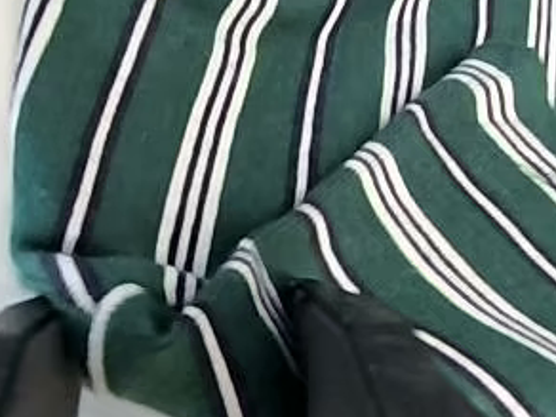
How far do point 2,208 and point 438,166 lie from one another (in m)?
0.096

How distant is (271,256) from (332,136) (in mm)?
37

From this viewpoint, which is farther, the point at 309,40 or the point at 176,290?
the point at 309,40

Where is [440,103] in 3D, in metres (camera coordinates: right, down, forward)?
(0.037, -0.024, 0.137)

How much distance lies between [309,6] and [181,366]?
9.1 centimetres

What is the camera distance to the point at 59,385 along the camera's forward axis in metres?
0.078

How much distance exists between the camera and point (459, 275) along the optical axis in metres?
0.129

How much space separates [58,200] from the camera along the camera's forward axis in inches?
4.22

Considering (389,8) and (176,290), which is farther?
(389,8)

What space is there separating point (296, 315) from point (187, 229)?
3.3cm

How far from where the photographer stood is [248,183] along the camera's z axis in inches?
4.85

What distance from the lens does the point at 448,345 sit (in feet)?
0.383

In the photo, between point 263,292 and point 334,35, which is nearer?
point 263,292

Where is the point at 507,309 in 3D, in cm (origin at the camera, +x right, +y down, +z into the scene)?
(4.9, 2.2, 13.1)

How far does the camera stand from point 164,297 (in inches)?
3.94

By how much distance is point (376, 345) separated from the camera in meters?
0.075

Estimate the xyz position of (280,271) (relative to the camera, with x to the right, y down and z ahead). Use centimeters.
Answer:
(0.0, 1.2, 10.8)

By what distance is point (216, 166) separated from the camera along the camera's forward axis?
0.122 metres

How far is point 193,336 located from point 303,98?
0.214 feet

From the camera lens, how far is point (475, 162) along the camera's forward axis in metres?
0.136

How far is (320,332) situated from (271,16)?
83mm
